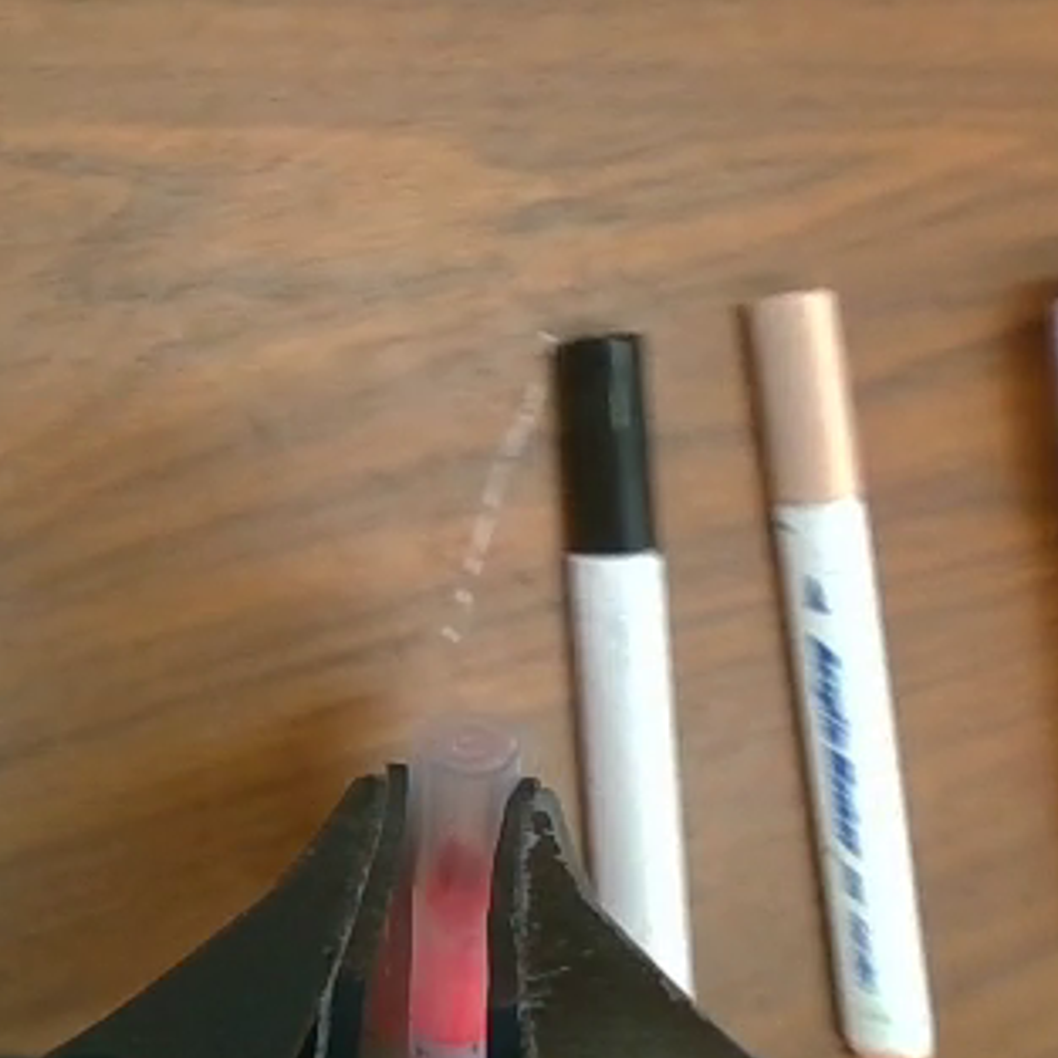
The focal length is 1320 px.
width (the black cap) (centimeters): 1
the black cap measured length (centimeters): 3
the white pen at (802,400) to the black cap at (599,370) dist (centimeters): 3
